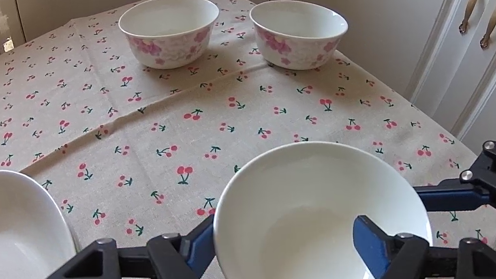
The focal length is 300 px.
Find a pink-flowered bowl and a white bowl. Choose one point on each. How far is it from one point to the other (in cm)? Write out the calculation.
Pink-flowered bowl: pixel (292, 44), depth: about 27.9 cm
White bowl: pixel (155, 22), depth: about 30.7 cm
Offset across the image: about 16.8 cm
Depth offset = 30.7 - 27.9 = 2.8 cm
Straight-line distance = sqrt(offset across the image^2 + depth offset^2) = sqrt(16.8^2 + 2.8^2) = 17.0 cm
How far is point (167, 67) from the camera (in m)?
0.285
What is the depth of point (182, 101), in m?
0.268
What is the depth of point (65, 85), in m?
0.262
